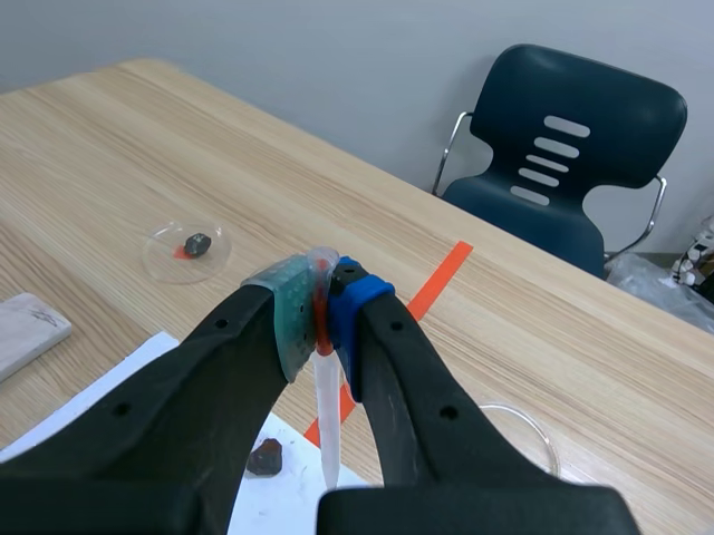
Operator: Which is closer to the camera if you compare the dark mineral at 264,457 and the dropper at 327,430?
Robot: The nearer one is the dropper.
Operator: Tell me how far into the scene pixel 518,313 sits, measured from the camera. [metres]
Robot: Depth: 0.492 m.
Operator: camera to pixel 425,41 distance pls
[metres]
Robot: The depth is 1.031 m.
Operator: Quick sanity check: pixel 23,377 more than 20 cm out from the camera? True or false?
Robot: True
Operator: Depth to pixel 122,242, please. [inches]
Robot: 18.5 in or so.
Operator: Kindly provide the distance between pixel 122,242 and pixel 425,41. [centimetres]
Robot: Straight line: 85.9 cm.
